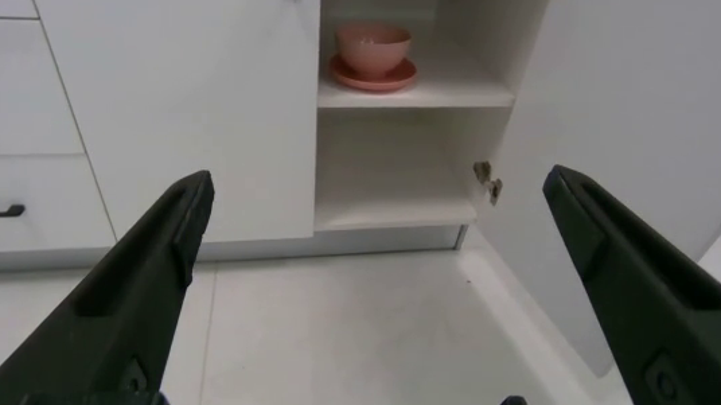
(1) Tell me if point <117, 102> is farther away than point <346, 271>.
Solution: no
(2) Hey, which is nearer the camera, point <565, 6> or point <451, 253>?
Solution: point <565, 6>
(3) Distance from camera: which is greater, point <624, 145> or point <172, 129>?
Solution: point <172, 129>
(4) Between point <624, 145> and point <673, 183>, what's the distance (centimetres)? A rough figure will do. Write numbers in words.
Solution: nine centimetres
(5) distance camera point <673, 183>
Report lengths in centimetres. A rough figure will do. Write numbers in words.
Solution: fifty-eight centimetres
